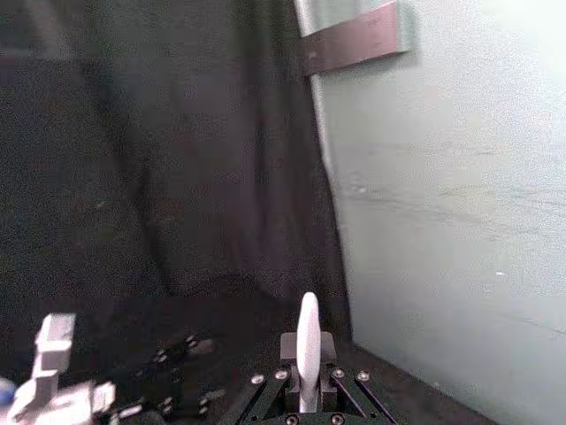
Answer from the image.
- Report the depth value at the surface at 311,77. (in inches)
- Looks like 34.1in.
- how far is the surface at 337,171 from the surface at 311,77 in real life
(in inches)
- roughly 9.7in
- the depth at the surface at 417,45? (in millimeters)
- Estimated at 657mm.
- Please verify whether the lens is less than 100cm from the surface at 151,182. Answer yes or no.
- Yes.
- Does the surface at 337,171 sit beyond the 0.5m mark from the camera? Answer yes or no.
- Yes.
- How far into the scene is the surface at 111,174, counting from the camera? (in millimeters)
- Estimated at 761mm.
